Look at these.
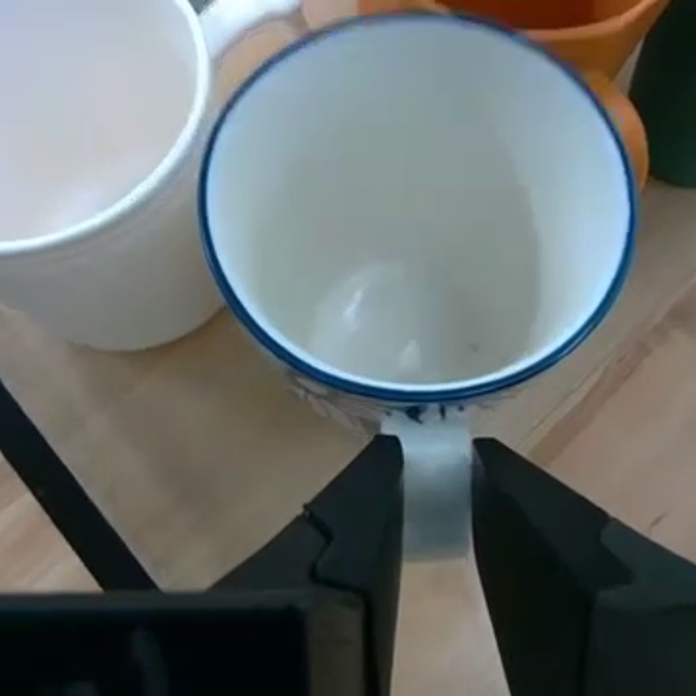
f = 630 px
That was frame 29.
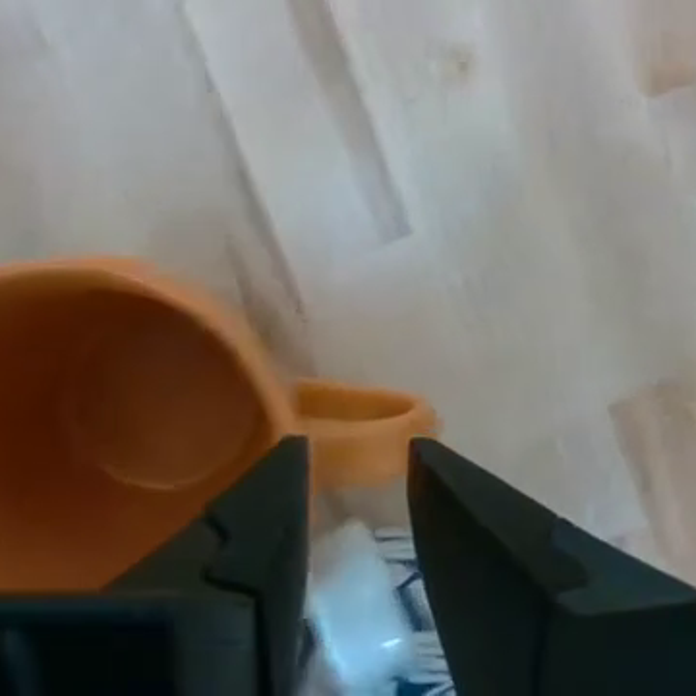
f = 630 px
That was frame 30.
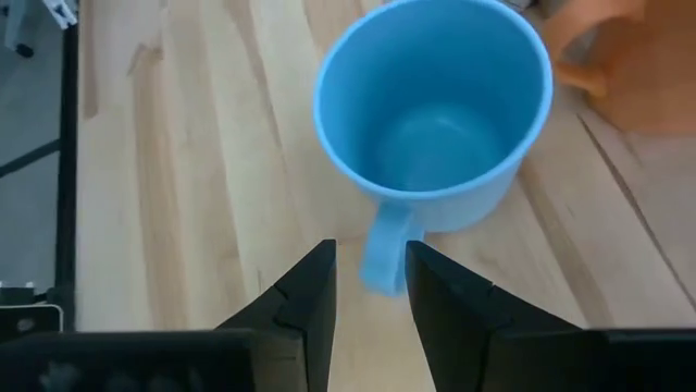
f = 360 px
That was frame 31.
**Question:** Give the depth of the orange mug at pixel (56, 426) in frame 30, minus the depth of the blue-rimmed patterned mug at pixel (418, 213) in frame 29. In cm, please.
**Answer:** 3.2 cm

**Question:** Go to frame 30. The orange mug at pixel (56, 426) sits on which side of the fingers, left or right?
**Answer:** left

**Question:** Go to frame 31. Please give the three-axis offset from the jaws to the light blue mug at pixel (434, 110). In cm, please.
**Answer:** 4.2 cm right, 2.9 cm up, 12.2 cm forward

